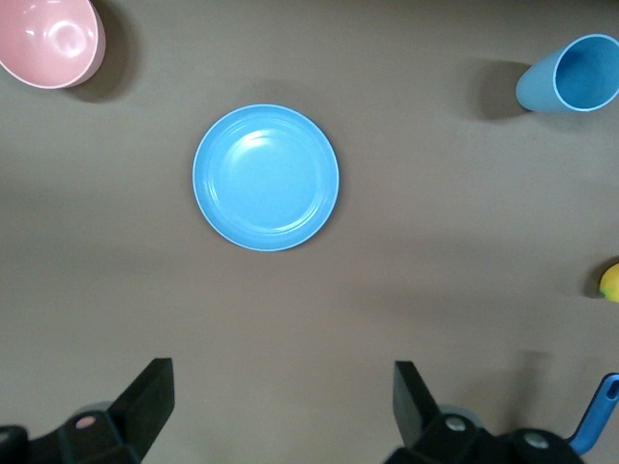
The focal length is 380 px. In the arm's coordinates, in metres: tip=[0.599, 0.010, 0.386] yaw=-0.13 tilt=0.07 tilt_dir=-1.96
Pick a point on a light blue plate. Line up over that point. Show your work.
Light blue plate: at (266, 177)
Going straight down, the gripper lands at: (306, 227)
Offset right in the picture ≈ -0.054 m
Offset up in the picture ≈ 0.070 m
Picture right, in the arm's axes = (cos(yaw), sin(yaw)) = (cos(-0.13), sin(-0.13)) = (0.992, -0.130)
Picture up, in the arm's axes = (-sin(yaw), cos(yaw)) = (0.130, 0.992)
Move = offset right × picture right + offset up × picture up = -0.054 × (0.992, -0.130) + 0.070 × (0.130, 0.992) = (-0.044, 0.076) m
Target = tip + move = (0.599, 0.010) + (-0.044, 0.076) = (0.555, 0.086) m
Length of the move = √((-0.044)² + 0.076²) = 0.088 m
Already lined up (within 0.02 m)? 0.088 ≥ 0.02, so no
